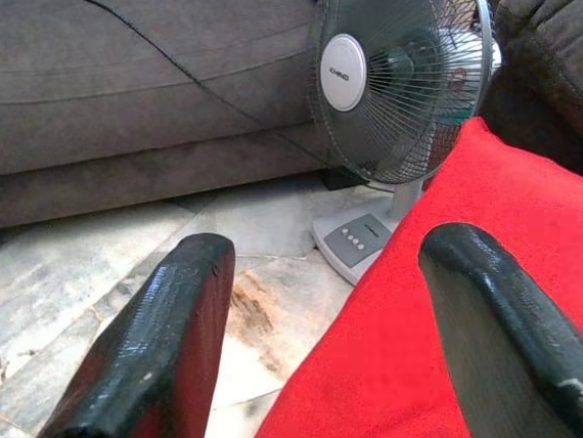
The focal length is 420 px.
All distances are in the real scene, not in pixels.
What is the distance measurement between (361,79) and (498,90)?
17.8 centimetres

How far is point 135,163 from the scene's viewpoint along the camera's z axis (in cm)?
75.8

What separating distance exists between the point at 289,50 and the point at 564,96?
47.9cm

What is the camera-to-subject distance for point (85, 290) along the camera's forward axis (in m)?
0.744

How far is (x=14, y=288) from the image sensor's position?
0.744 meters

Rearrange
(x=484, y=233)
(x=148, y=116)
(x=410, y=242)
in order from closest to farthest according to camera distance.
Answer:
(x=484, y=233) → (x=410, y=242) → (x=148, y=116)

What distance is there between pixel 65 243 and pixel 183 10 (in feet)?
1.635

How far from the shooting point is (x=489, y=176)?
32.4cm

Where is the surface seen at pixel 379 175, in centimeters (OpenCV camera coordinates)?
(13.0, -6.4, 60.9)

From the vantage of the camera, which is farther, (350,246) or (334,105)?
(350,246)

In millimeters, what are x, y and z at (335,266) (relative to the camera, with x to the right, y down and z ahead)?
(83, 89, 774)

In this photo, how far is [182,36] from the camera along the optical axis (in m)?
0.663

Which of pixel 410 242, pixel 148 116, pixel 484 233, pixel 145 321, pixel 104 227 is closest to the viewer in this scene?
pixel 145 321

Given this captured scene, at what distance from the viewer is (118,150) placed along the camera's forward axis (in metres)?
0.718

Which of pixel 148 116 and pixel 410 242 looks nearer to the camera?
pixel 410 242

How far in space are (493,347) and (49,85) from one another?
0.712 meters

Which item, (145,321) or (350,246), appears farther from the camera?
(350,246)

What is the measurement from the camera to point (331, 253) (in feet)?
2.563

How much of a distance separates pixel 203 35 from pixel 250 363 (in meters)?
0.526

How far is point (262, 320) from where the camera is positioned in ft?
2.302

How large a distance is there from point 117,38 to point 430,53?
46.4 centimetres

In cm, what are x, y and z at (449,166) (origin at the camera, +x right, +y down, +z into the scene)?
(13.6, -4.5, 35.6)

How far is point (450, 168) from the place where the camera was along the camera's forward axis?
0.354 meters
